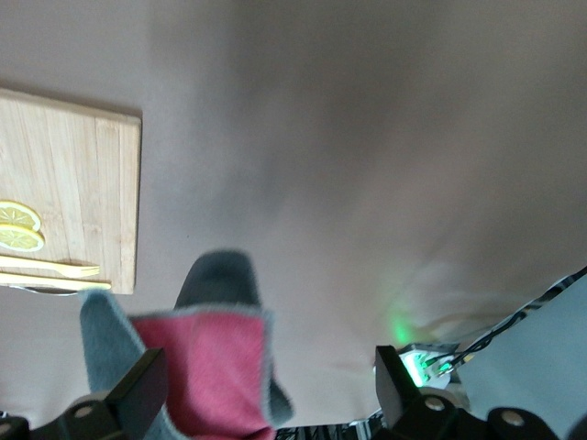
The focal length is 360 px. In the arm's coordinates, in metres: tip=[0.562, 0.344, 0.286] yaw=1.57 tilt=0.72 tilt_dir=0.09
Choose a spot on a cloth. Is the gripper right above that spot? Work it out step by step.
Cloth: at (215, 336)
Going straight down, the gripper lands at: (256, 71)
Offset right in the picture: about -0.031 m
Offset up in the picture: about -0.026 m
Picture right, in the arm's axes = (cos(yaw), sin(yaw)) = (cos(1.57), sin(1.57)) = (0.001, 1.000)
Picture up, in the arm's axes = (-sin(yaw), cos(yaw)) = (-1.000, 0.001)
Move = offset right * picture right + offset up * picture up = -0.031 * (0.001, 1.000) + (-0.026) * (-1.000, 0.001) = (0.026, -0.031) m
New position = tip + move = (0.562, 0.344) + (0.026, -0.031) = (0.588, 0.313) m
Distance to move = sqrt(0.026^2 + (-0.031)^2) = 0.040 m
Lined up (within 0.02 m)? 0.040 >= 0.02, so no
